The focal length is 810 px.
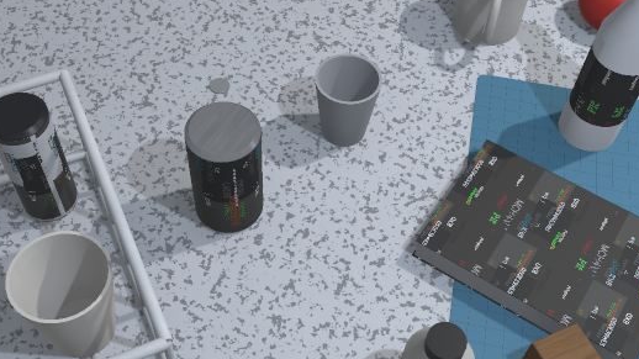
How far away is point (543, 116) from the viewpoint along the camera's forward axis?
876mm

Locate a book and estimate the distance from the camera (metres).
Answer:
(554, 253), 0.746 metres

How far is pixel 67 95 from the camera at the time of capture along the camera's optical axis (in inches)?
27.73

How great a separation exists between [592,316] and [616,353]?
0.036m

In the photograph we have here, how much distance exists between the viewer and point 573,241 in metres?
0.754

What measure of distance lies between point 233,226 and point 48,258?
0.565ft

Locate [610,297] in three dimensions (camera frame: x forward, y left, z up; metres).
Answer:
(0.722, -0.255, -0.104)

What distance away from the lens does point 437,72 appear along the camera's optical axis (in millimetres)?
908

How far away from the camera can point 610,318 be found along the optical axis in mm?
710

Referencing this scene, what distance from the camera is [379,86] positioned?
0.786 meters

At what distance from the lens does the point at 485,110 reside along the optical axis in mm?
878

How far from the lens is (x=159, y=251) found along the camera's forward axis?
0.762 m

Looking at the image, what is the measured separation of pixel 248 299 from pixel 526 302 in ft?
0.807

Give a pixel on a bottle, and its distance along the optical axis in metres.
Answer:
(623, 53), 0.740 metres

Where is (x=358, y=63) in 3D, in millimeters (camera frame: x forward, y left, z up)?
(813, -39, 115)

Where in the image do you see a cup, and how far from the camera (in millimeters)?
(347, 86), 838 millimeters

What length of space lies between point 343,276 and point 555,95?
32.8 centimetres
